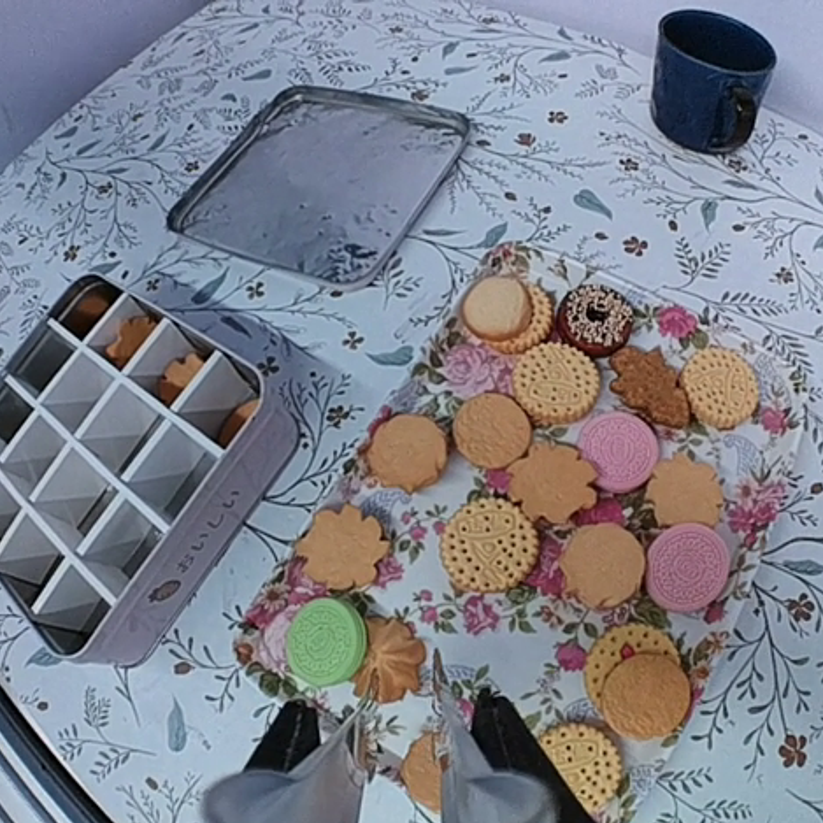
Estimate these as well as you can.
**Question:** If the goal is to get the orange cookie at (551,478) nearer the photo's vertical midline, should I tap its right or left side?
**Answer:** right

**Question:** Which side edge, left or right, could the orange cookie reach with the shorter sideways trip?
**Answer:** right

